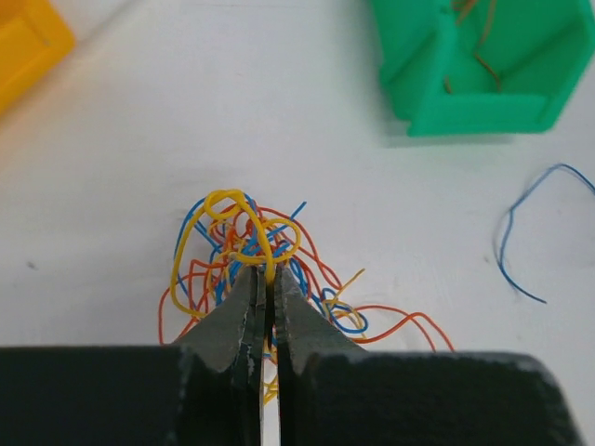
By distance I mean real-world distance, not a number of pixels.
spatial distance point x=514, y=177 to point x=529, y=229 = 4 centimeters
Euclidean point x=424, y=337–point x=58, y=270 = 23 centimeters
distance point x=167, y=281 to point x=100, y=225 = 5 centimeters
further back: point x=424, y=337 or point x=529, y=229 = point x=529, y=229
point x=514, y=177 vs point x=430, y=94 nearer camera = point x=430, y=94
